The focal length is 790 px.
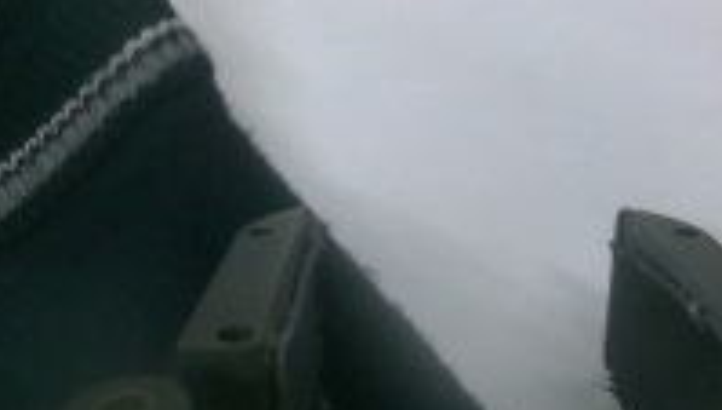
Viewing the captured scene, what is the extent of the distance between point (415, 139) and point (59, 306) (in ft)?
0.204

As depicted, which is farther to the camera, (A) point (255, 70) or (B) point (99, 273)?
(A) point (255, 70)

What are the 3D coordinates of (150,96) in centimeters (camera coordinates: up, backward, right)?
(1.5, -11.0, -2.9)

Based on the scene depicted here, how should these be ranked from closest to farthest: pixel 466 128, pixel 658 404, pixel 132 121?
pixel 658 404 → pixel 132 121 → pixel 466 128

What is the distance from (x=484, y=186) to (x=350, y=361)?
0.153 ft

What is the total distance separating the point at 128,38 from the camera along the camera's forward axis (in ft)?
0.369

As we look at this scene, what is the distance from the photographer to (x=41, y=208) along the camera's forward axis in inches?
4.09

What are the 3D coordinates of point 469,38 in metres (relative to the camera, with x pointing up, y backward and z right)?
(0.030, -0.143, 0.020)

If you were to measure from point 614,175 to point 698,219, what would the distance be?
0.015 m

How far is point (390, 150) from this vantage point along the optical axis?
133 millimetres

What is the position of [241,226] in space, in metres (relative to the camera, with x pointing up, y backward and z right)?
(-0.003, -0.107, -0.016)

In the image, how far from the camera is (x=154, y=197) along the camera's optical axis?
0.351 feet

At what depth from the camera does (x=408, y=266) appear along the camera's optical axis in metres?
0.123

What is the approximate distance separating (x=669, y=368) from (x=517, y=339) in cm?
3.7

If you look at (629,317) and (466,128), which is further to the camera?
(466,128)

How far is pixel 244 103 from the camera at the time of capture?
14.3 centimetres

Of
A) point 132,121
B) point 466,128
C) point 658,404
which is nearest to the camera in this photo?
point 658,404

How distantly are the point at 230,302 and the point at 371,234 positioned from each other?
5.0 centimetres

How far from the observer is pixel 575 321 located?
0.117m

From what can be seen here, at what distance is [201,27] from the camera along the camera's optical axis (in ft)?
0.498

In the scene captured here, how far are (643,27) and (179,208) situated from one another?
0.294ft

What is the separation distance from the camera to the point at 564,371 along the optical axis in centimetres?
11.4

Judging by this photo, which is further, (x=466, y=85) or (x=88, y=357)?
(x=466, y=85)
